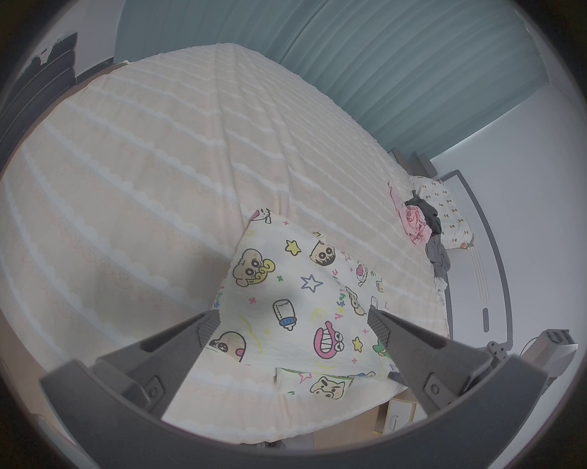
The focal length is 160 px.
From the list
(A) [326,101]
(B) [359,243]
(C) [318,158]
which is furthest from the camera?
(A) [326,101]

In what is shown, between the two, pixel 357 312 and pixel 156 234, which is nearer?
pixel 156 234

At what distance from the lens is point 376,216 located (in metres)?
0.483

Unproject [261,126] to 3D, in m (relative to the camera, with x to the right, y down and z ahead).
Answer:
(-0.076, -0.262, 0.335)

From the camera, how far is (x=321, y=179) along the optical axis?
385 millimetres

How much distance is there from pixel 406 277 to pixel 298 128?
24.10 inches

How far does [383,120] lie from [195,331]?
1.678 metres

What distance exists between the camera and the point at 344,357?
17.8 centimetres

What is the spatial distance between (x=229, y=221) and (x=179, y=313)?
13.6 cm

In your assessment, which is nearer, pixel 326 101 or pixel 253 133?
pixel 253 133

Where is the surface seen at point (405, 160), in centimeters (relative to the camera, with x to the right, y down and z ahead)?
(123.4, -82.0, 141.8)

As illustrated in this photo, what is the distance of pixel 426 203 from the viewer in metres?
0.703

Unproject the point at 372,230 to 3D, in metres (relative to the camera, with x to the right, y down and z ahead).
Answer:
(0.231, -0.013, 0.435)

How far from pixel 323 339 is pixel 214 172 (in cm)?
28.9

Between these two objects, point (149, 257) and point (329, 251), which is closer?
point (149, 257)

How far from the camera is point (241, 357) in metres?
0.133

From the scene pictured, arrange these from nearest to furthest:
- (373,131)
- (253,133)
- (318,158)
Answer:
(253,133)
(318,158)
(373,131)

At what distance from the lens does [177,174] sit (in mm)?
195

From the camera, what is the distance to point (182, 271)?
6.42 inches

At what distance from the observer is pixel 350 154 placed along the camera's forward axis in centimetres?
57.2

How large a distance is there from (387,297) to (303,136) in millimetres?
512

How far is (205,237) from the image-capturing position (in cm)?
19.3

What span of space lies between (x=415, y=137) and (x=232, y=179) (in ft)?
6.129
